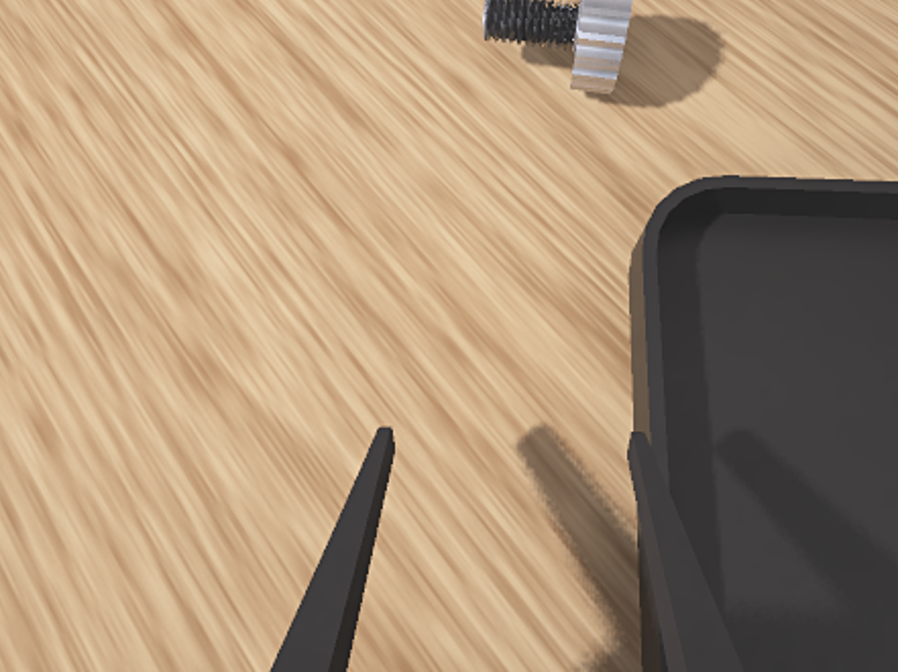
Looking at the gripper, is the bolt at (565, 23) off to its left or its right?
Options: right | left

right

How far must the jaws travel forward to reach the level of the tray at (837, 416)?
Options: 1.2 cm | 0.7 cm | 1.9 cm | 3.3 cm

3.3 cm

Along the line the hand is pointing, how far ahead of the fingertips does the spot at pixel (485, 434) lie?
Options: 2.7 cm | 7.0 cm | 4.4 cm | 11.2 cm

2.7 cm

